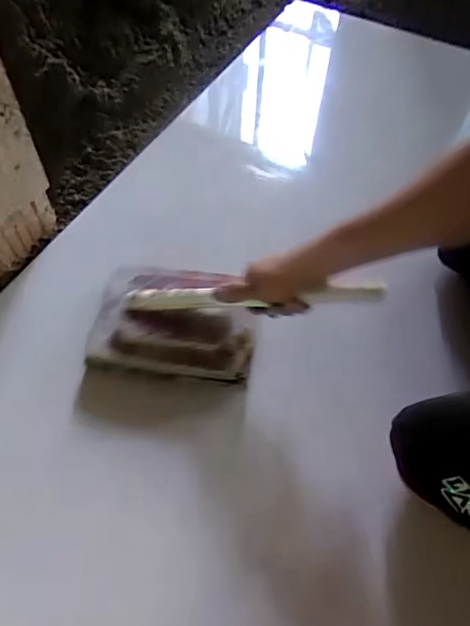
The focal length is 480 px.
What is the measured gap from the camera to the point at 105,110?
0.907m

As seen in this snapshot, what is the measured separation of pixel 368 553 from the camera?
0.582 metres

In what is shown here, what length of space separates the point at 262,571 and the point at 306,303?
32.5cm

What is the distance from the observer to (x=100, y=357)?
0.627 m

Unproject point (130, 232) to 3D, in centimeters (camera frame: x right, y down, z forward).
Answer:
(-19.2, -14.8, 87.8)

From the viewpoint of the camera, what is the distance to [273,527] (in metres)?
0.590

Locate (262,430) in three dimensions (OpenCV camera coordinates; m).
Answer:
(0.035, 0.152, 0.619)

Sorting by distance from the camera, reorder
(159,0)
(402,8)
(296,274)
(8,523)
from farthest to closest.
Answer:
(402,8) → (159,0) → (8,523) → (296,274)

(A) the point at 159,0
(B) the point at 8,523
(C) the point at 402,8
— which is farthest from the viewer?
(C) the point at 402,8

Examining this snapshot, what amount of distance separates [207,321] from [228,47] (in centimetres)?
84.8

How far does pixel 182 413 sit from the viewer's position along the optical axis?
24.36 inches

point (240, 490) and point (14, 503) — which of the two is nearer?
point (240, 490)

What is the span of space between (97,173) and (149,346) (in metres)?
0.421

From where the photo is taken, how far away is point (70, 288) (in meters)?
0.830

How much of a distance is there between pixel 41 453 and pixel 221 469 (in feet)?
1.080

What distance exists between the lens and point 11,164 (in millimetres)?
641

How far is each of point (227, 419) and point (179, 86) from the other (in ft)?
2.493

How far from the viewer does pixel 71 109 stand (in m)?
0.876

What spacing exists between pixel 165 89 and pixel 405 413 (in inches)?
32.41

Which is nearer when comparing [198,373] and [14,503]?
[198,373]

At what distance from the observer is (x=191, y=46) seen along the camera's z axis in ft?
3.543

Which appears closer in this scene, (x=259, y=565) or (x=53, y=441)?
(x=259, y=565)

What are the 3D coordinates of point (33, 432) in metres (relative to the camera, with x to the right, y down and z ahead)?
(-0.321, 0.190, 0.764)
